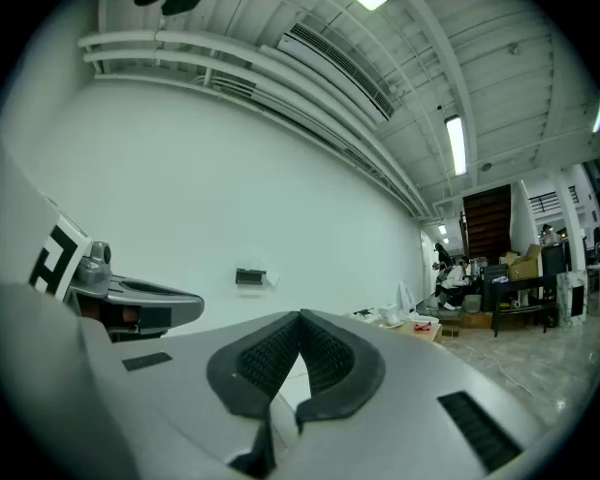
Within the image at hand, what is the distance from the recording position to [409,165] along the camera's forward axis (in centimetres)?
200.0

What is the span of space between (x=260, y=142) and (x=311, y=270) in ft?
3.94

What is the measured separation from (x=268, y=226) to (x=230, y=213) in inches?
10.97

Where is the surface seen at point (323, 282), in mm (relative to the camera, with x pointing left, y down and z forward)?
(-203, 374, 1249)

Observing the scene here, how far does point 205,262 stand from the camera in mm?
785

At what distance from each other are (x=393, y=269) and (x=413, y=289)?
1.29 metres

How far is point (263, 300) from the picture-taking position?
0.94 metres

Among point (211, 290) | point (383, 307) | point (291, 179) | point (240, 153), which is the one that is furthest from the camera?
point (383, 307)

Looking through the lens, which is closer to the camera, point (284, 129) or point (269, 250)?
point (269, 250)

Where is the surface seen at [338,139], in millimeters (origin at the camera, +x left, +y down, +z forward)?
(-456, -1193, 1502)

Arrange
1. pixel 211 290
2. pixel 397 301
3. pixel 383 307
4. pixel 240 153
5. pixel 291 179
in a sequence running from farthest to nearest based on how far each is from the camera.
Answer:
pixel 397 301, pixel 383 307, pixel 291 179, pixel 240 153, pixel 211 290

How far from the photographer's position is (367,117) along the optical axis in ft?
3.94

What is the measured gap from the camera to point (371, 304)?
5.324 feet

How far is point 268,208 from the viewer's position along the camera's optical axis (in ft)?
3.55

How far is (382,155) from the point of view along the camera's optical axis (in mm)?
1583

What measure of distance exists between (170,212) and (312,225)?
1.06 metres

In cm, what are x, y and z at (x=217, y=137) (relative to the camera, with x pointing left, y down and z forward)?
(64.4, -80.0, 91.8)

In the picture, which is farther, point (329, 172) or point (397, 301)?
point (397, 301)

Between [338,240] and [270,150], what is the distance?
1.07 meters

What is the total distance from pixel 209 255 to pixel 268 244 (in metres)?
0.40

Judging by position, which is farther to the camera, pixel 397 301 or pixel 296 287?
pixel 397 301

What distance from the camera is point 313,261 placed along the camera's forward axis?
1.23 metres

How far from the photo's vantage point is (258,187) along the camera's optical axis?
1057 mm
